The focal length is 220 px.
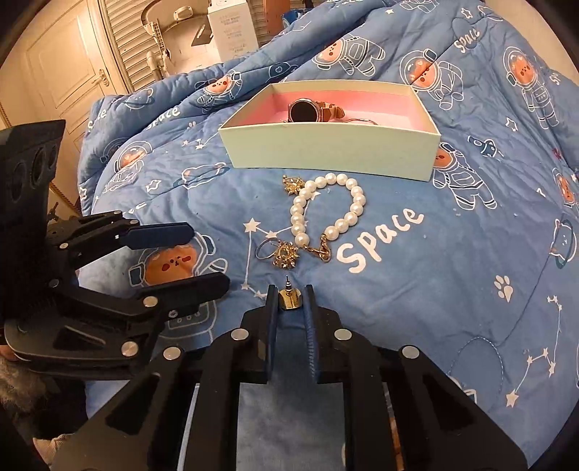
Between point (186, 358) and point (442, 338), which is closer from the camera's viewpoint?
point (186, 358)

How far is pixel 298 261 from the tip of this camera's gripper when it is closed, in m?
0.02

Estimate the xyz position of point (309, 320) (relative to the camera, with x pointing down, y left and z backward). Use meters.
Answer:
(0.038, -0.009, -0.092)

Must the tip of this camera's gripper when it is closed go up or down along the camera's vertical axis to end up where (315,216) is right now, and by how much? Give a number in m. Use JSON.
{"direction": "up", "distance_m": 0.049}

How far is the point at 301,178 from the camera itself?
7.56 inches

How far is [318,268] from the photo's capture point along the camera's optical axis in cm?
13.5

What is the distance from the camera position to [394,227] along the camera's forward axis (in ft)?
0.47

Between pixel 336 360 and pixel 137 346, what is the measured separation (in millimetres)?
77

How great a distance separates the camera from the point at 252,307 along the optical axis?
0.405 ft

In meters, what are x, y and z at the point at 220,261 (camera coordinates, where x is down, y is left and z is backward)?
(0.019, 0.047, -0.147)

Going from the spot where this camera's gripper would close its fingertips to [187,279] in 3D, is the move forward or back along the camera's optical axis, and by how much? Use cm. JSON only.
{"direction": "back", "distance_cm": 2.2}

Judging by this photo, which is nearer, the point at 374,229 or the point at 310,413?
the point at 310,413

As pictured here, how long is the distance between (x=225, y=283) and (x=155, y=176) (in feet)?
0.64

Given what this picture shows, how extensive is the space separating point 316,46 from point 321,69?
79 mm

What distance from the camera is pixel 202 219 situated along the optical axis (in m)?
0.18

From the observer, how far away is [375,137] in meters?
0.15

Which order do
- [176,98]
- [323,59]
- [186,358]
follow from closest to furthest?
1. [186,358]
2. [323,59]
3. [176,98]

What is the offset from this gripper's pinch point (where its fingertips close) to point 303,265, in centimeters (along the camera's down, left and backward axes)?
(-1.7, -0.8, -0.9)

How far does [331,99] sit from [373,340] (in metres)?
0.29

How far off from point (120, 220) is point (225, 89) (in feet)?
0.97

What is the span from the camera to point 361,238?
0.14m

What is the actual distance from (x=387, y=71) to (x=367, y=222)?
267mm

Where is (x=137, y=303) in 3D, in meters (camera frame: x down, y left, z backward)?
(0.032, 0.069, -0.080)

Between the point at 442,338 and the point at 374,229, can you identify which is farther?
the point at 374,229

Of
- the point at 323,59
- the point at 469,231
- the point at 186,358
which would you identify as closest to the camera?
the point at 186,358

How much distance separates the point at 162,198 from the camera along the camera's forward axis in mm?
204

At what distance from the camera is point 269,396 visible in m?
0.09
